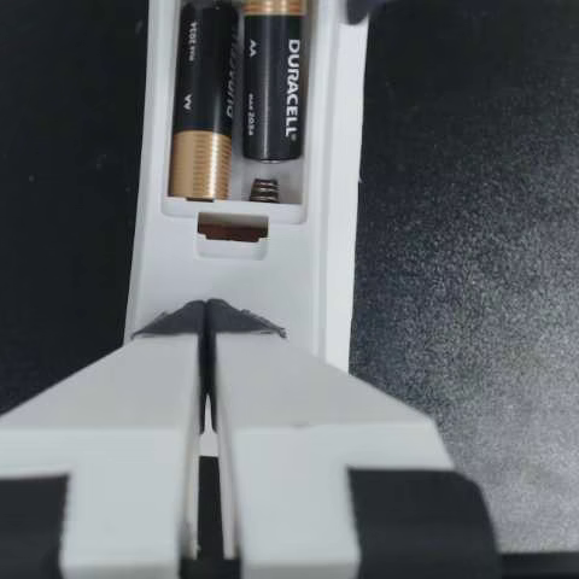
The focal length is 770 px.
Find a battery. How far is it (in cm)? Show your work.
Position in the image: (205, 93)
Edges: (175, 98), (234, 102)
Apparent span = √((234 - 175)² + (102 - 98)²) = 59 px
Real span ≈ 1.3 cm
Distance = focal length · real span / apparent span = 770 · 1.3 / 59 = 17.0 cm
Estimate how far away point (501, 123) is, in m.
0.188
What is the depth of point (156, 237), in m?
0.160
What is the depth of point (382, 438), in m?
0.065
